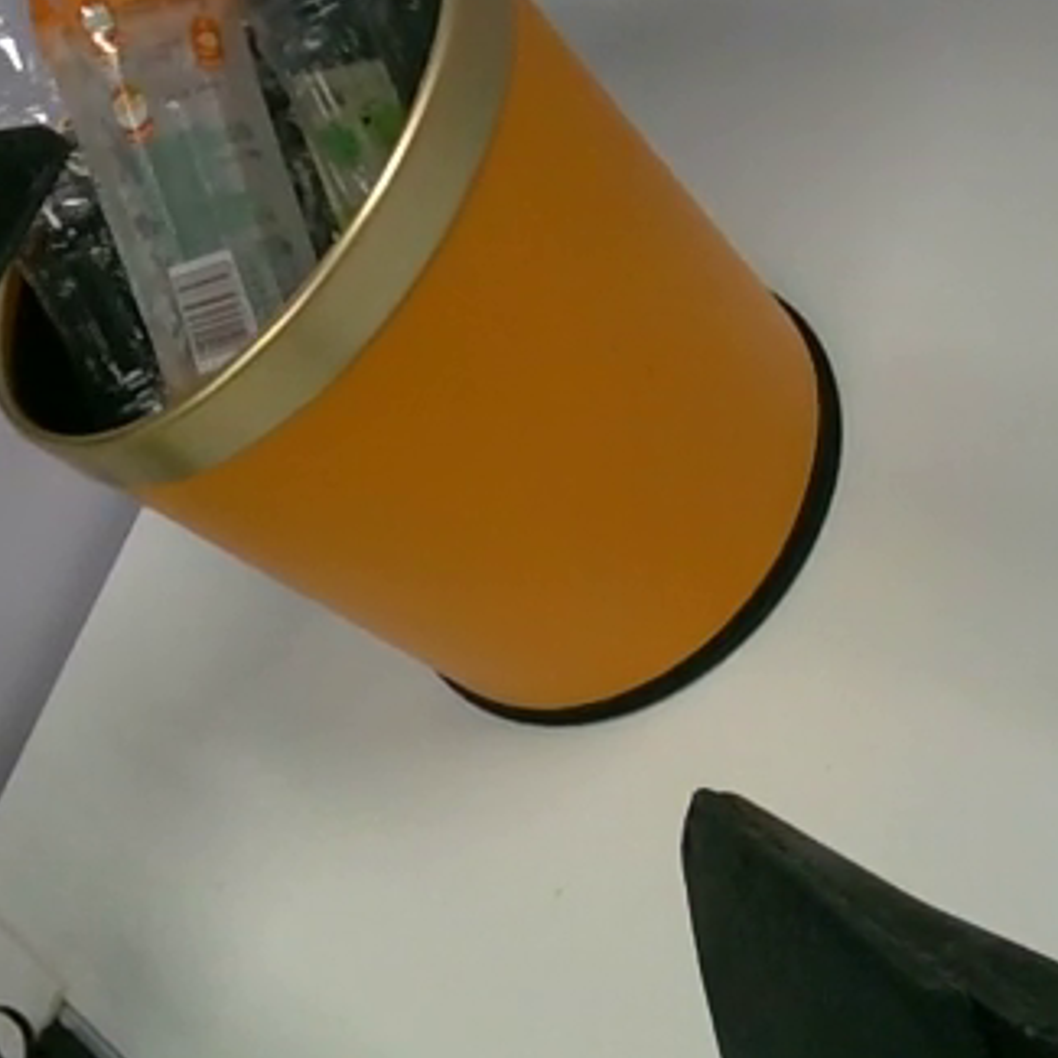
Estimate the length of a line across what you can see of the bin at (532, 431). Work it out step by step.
Actual span ≈ 19.5 cm
Edges: (297, 590), (609, 101)
Apparent span = √((609 − 297)² + (590 − 101)²) = 580 px
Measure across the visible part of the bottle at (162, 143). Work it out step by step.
Actual span ≈ 5.6 cm
Edges: (94, 166), (263, 110)
Apparent span = √((263 − 94)² + (166 − 110)²) = 178 px
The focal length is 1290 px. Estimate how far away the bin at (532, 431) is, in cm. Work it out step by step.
Distance = focal length × actual span ÷ apparent span = 1290 × 19.5 ÷ 580 = 43.4 cm
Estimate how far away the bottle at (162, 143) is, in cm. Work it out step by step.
Distance = focal length × actual span ÷ apparent span = 1290 × 5.6 ÷ 178 = 40.6 cm
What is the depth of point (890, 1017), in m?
0.091
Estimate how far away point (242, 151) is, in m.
0.392
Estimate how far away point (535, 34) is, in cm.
37.8
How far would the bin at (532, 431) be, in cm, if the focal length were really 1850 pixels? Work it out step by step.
Distance = focal length × actual span ÷ apparent span = 1850 × 19.5 ÷ 580 = 62.2 cm
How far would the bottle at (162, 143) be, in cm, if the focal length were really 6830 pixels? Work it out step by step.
Distance = focal length × actual span ÷ apparent span = 6830 × 5.6 ÷ 178 = 214.9 cm
